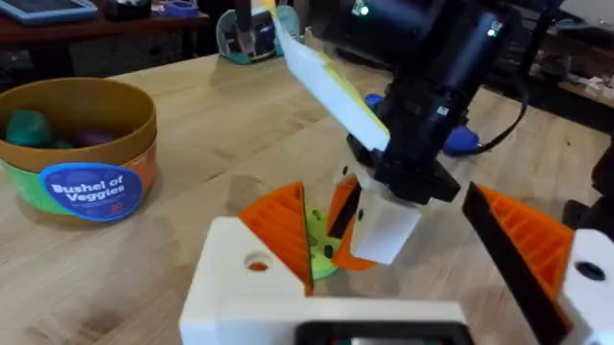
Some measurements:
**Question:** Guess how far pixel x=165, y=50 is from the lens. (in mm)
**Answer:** approx. 2330 millimeters

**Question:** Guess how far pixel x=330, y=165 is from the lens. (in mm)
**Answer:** approx. 495 millimeters

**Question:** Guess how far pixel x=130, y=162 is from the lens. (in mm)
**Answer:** approx. 319 millimeters

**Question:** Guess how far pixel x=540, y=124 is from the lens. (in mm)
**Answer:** approx. 758 millimeters

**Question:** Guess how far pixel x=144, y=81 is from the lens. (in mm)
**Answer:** approx. 611 millimeters

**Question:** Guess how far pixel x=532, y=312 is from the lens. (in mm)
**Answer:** approx. 113 millimeters

